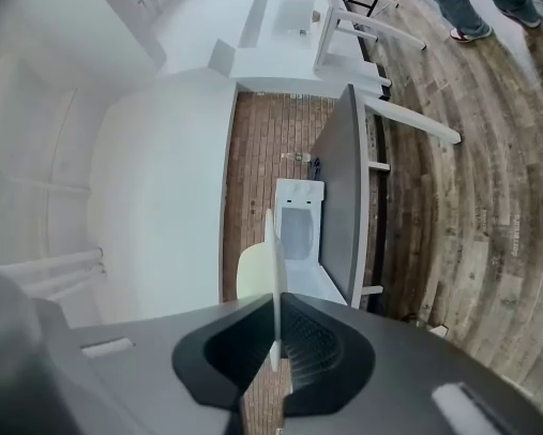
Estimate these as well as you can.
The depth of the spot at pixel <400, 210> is 110.7 cm.
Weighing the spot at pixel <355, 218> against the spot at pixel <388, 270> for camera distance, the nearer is the spot at pixel <355, 218>.
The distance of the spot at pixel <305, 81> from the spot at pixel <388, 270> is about 180.9 cm.
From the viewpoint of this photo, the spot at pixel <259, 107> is 131.3 cm away.
